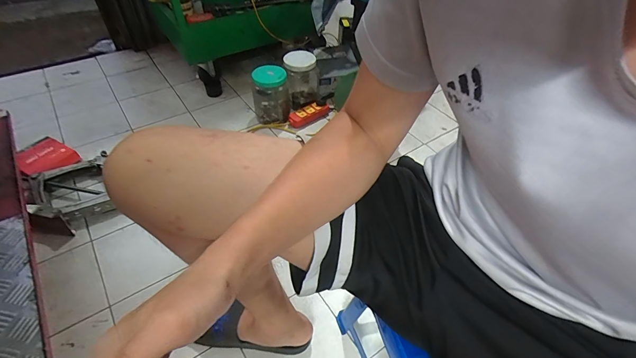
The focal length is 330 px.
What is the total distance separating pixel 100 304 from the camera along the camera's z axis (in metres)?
0.706

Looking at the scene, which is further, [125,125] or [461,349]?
[125,125]

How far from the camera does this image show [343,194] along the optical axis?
342 millimetres

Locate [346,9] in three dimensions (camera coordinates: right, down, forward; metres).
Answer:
(0.126, -0.755, 1.485)

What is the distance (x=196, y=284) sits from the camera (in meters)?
0.229

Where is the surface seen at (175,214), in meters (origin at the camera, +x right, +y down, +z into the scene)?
(-0.152, 0.037, 0.354)

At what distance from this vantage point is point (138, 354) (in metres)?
0.184

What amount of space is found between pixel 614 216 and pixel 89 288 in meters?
0.873

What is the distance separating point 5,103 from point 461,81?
1405 millimetres

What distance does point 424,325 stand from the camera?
388 mm

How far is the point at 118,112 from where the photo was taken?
3.738 feet

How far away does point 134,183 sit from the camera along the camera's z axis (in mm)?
341

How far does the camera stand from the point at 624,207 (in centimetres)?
16.9

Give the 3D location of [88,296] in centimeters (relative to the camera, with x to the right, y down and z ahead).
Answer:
(-48.7, 25.0, 70.6)

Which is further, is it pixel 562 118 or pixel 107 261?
pixel 107 261

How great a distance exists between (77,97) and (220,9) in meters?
0.632

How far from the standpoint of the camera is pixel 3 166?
701 mm

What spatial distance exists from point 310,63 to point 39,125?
85.9 cm

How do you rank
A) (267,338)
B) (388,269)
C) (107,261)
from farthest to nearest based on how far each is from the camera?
1. (107,261)
2. (267,338)
3. (388,269)

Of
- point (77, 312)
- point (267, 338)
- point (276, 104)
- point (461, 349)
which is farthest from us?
point (276, 104)

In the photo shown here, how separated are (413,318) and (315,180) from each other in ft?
0.711

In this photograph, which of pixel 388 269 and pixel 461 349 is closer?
pixel 461 349

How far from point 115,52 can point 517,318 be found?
1.608m
